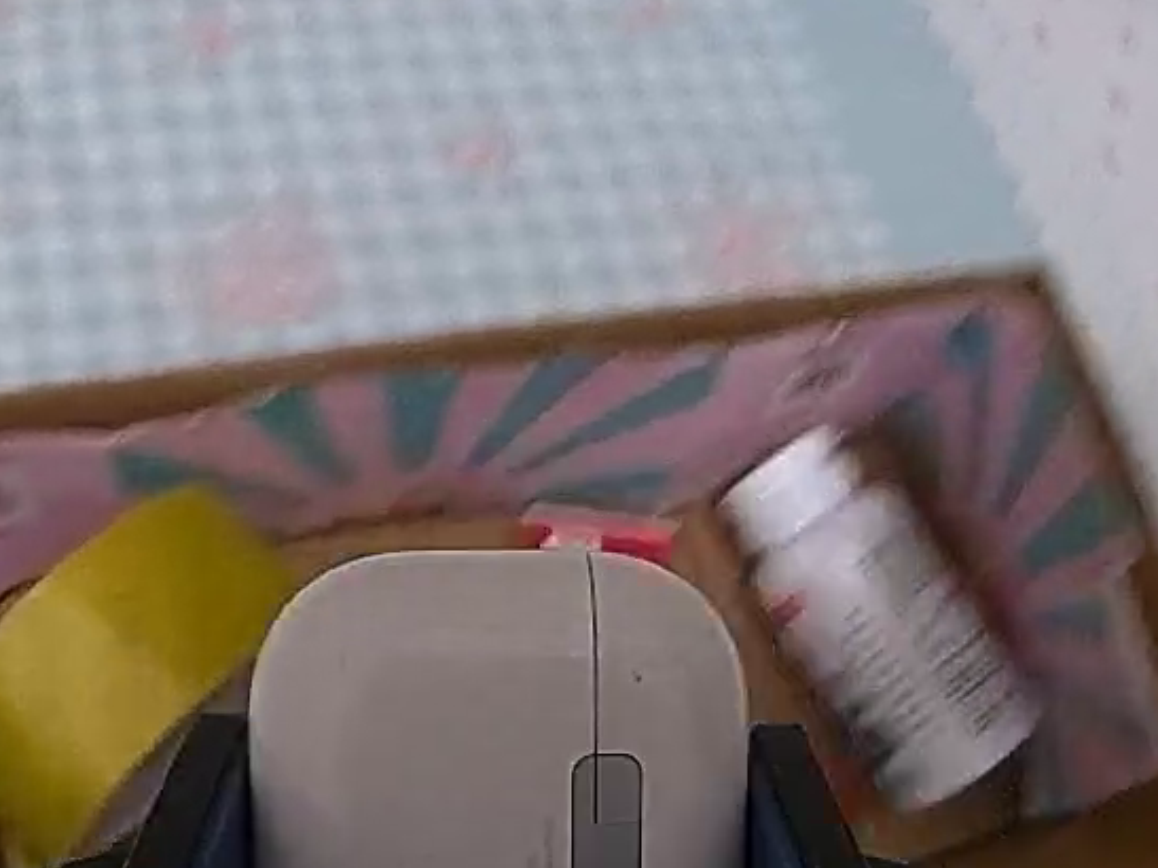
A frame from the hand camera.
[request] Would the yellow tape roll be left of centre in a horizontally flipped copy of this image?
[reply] no
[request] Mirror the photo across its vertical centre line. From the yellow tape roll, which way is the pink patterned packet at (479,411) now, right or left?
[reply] left
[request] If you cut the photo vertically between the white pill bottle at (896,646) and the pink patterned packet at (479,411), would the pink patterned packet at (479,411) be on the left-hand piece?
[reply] yes
